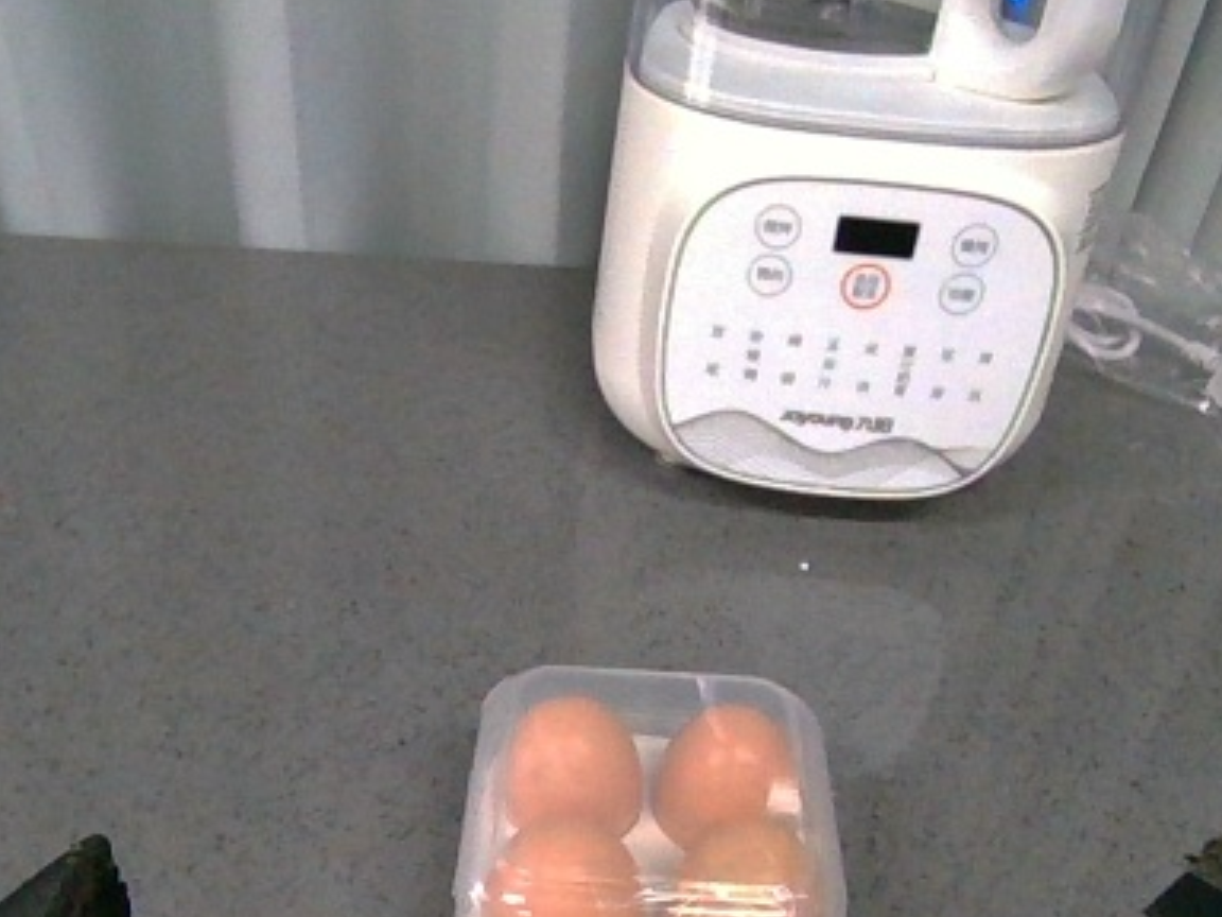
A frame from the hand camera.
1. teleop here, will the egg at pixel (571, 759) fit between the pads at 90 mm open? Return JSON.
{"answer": true}
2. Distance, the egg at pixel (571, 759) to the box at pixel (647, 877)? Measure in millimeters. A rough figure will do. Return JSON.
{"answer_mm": 44}
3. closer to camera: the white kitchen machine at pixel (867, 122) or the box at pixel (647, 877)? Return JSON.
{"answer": "box"}
